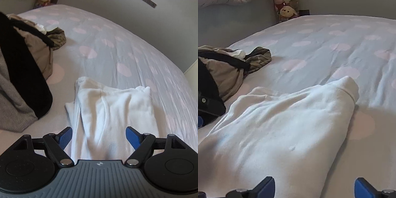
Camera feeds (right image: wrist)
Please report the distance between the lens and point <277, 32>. 37.9 in.
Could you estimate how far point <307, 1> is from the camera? 84.2 in.
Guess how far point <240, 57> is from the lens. 23.1 in.
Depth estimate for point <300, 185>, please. 7.6 in.
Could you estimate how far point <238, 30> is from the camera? 73.6 in.
